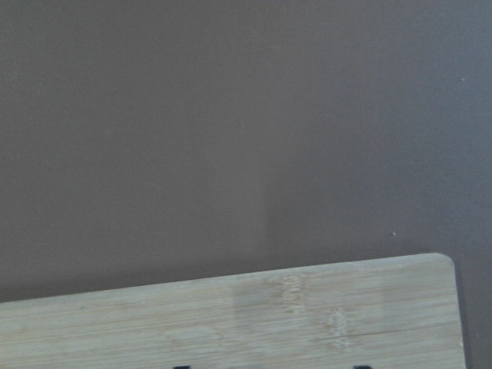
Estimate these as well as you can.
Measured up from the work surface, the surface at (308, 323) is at 0.016 meters.
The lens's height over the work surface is 0.201 meters.
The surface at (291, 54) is 0.000 meters above the work surface.
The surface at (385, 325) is 0.016 meters above the work surface.
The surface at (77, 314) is 0.016 meters above the work surface.
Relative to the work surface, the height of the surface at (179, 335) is 0.017 meters.
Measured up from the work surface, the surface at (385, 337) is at 0.016 meters.
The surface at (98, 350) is 0.017 meters above the work surface.
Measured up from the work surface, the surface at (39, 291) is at 0.000 meters.
